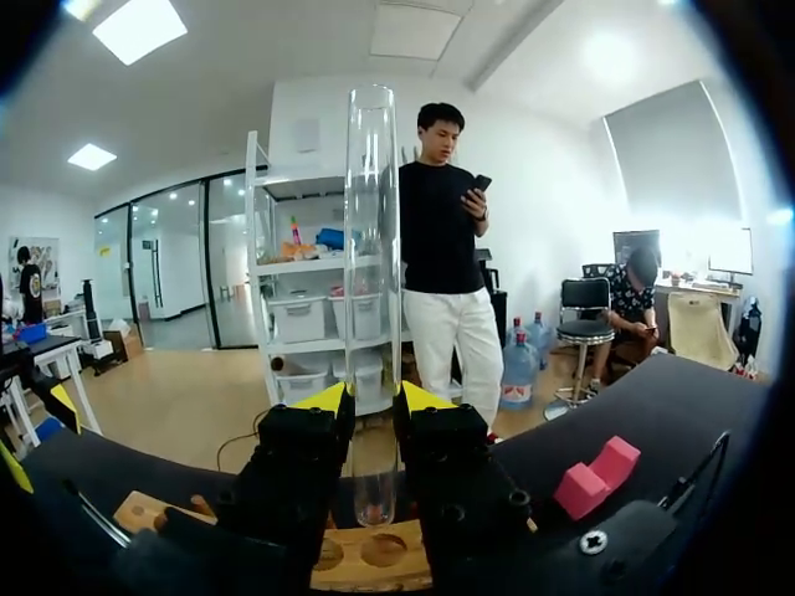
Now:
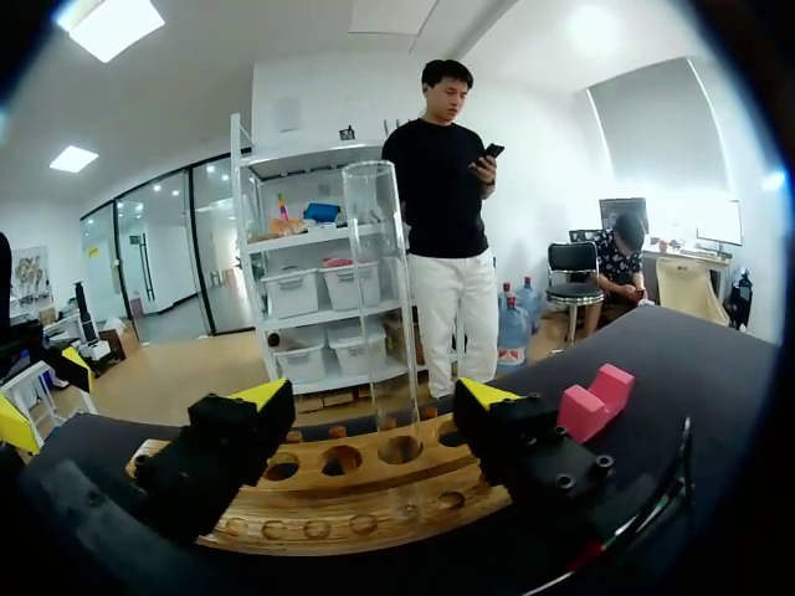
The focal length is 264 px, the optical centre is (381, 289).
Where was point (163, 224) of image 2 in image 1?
[176, 232]
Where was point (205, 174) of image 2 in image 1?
[221, 187]
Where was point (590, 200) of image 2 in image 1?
[604, 233]
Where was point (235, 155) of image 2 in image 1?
[250, 174]
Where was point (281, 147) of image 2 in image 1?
[297, 168]
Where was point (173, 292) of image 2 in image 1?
[181, 301]
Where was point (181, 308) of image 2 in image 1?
[188, 317]
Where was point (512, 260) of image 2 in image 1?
[523, 294]
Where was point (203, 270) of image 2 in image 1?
[212, 282]
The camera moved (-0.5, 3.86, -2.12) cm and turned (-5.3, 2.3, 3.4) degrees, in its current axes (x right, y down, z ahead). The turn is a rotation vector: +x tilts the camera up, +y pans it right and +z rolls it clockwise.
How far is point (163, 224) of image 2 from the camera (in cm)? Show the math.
Same point in image 1: (176, 232)
Lens distortion: too large to triangulate
Estimated depth ≈ 278.3 cm
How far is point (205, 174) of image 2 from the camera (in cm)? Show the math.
Same point in image 1: (221, 187)
Lens distortion: too large to triangulate
Estimated depth ≈ 260.9 cm
